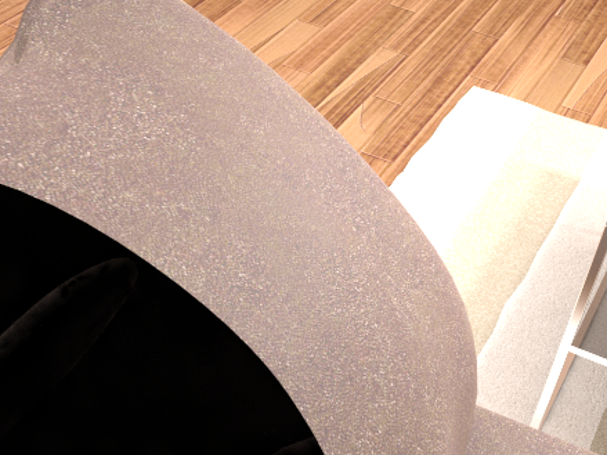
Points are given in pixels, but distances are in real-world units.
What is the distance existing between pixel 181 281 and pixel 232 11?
271 centimetres

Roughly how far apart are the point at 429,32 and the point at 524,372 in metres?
1.49

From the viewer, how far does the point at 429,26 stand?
3611mm

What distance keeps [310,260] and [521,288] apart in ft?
5.46

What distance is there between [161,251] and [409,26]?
281cm

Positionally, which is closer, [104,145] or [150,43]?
[104,145]

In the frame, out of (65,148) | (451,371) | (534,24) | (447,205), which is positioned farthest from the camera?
(534,24)

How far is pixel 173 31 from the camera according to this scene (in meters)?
1.16

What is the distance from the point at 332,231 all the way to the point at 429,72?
94.6 inches

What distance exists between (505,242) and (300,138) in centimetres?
166

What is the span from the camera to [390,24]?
3.59 meters

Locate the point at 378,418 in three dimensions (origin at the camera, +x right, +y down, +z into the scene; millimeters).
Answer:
(57, 146, 942)

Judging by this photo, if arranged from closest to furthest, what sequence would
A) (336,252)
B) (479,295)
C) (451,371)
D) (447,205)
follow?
(336,252), (451,371), (479,295), (447,205)

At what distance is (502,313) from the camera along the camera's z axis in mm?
2490

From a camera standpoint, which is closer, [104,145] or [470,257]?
[104,145]

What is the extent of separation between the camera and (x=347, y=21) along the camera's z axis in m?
3.56

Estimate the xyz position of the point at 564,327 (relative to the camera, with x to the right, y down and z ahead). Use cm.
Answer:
(52, 20, 250)

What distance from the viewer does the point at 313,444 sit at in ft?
4.24

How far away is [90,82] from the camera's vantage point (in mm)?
1039

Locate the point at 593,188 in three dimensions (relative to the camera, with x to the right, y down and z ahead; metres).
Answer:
(0.68, -0.09, 2.96)

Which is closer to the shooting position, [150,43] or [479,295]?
[150,43]

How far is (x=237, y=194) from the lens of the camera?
0.97m

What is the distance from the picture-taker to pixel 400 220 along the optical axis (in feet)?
3.87
